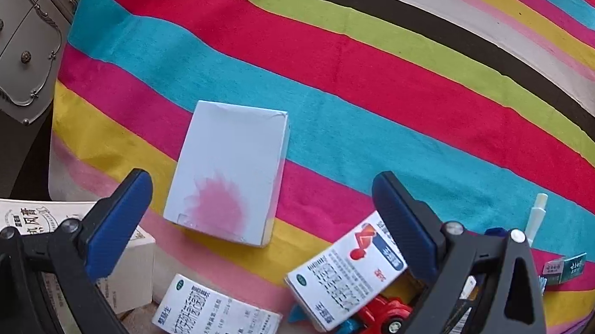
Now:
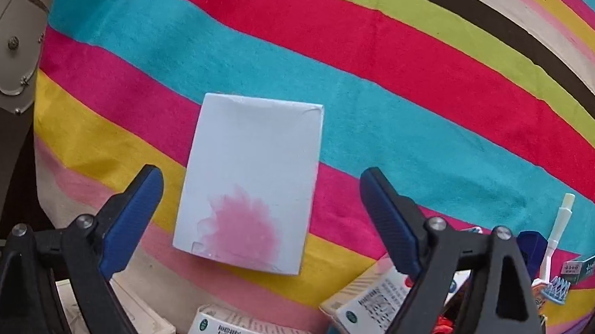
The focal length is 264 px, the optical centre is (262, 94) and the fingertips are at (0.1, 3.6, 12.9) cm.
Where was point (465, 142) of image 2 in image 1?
[421, 145]
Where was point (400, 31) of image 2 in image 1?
[364, 51]
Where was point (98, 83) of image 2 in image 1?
[109, 92]
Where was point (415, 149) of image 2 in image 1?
[371, 151]
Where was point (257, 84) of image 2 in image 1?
[237, 96]
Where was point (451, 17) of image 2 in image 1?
[414, 37]
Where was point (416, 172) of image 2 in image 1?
[371, 170]
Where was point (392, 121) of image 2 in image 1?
[350, 127]
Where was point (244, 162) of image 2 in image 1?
[221, 153]
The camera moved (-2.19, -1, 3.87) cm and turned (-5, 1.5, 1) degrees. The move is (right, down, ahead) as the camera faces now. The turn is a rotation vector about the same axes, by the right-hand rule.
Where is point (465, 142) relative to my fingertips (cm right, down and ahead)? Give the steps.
Match in image 1: (421, 145)
Lens distortion: too large to triangulate
Depth ≈ 14.1 cm
Right of the camera ≈ 14.0 cm
Down from the camera ≈ 3.4 cm
From the fingertips = (right, down, depth) − fingertips = (14.0, 3.4, 14.1) − (0.1, 3.6, 12.9) = (13.9, -0.2, 1.2) cm
Between the fingers? no
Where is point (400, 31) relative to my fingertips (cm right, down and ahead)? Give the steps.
Match in image 1: (364, 51)
Lens distortion: too large to triangulate
Depth ≈ 17.1 cm
Right of the camera ≈ 10.1 cm
Down from the camera ≈ -4.6 cm
From the fingertips = (right, down, depth) − fingertips = (10.1, -4.6, 17.1) − (0.1, 3.6, 12.9) = (10.0, -8.2, 4.2) cm
Between the fingers? no
